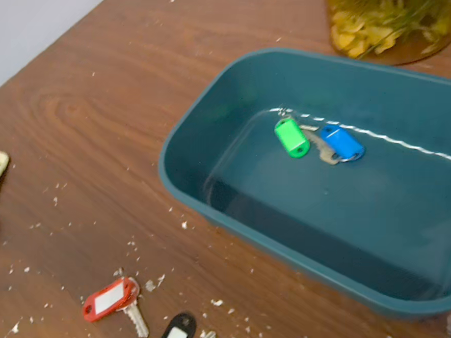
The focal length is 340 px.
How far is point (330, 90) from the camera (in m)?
0.328
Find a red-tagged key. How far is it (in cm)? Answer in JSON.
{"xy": [118, 294], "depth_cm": 29.8}
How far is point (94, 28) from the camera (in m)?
0.631
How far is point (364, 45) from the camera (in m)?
0.368
